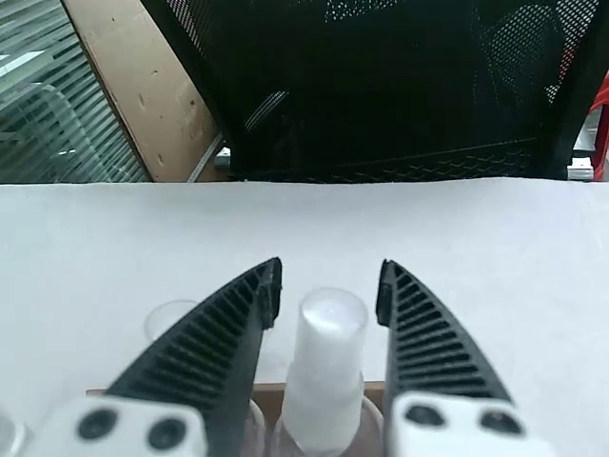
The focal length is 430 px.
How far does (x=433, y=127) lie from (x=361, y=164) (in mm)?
104

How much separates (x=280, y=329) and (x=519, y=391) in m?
0.147

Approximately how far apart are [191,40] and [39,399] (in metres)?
0.382

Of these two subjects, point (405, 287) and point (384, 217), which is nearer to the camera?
point (405, 287)

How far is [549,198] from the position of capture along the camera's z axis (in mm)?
355

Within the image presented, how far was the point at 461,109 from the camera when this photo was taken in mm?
492

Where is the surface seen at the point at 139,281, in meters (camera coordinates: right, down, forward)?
(-0.138, 0.041, 0.339)

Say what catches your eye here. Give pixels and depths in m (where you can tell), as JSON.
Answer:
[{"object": "black mesh chair", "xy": [400, 87]}, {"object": "wooden panel", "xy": [134, 87], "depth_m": 1.063}]

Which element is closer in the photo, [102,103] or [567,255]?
[567,255]

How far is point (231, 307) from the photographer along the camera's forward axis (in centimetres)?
11.3

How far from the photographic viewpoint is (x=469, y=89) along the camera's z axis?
0.472 meters

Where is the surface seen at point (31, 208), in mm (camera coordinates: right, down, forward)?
(-290, -21, 440)

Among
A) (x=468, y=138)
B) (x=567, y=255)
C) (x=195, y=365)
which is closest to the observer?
(x=195, y=365)

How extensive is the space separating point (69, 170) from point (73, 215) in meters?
0.670

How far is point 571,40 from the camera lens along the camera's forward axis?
43.1cm

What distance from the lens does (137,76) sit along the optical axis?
1073 millimetres

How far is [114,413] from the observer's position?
7.6 cm

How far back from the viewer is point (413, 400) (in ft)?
0.264
